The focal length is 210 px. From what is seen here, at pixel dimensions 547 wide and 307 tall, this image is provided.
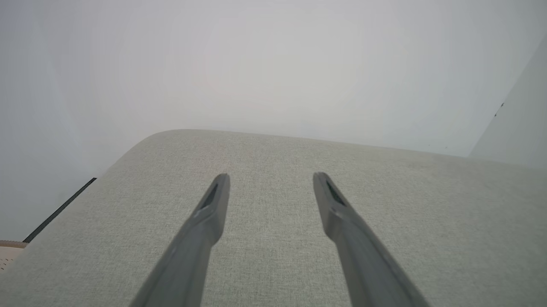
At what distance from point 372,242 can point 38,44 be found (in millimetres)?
900

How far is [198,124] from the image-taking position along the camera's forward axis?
67.2cm

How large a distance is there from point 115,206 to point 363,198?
13.84 inches

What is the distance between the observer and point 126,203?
286 mm

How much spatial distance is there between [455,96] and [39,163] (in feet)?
4.348

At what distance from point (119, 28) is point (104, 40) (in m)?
0.060

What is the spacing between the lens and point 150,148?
1.400 ft

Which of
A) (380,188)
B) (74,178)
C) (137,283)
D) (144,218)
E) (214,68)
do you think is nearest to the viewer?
(137,283)

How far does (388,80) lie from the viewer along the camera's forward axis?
1.996ft

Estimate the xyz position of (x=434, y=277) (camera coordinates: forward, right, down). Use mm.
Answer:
(221, 178, 145)

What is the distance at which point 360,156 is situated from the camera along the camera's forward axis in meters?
0.430

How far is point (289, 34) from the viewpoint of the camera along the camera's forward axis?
537 millimetres

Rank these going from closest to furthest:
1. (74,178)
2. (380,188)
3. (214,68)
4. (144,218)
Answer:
(144,218) → (380,188) → (214,68) → (74,178)

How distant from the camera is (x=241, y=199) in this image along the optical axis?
0.294 m

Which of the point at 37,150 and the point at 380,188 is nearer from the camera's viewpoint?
the point at 380,188

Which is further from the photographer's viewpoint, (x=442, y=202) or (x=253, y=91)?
(x=253, y=91)

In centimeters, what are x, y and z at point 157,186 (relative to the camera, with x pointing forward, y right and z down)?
(31.9, -17.4, 6.1)

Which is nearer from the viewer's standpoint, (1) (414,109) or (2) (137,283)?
(2) (137,283)

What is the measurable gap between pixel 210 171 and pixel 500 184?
543mm

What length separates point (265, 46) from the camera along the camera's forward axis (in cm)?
55.6

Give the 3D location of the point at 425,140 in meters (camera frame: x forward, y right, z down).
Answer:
(0.713, 0.528, -0.021)

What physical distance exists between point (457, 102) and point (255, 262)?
31.03 inches

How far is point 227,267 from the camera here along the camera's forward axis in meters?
0.213
